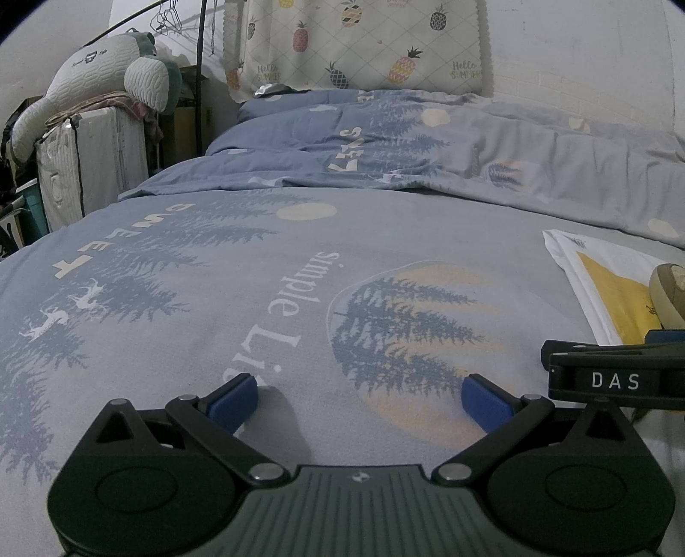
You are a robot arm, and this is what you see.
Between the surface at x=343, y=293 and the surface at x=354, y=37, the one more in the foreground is the surface at x=343, y=293.
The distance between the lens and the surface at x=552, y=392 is 12.4 cm.
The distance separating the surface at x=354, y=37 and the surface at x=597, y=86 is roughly 104.0 cm.
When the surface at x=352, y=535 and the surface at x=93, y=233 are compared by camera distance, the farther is the surface at x=93, y=233.
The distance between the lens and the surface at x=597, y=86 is 85.6 cm.
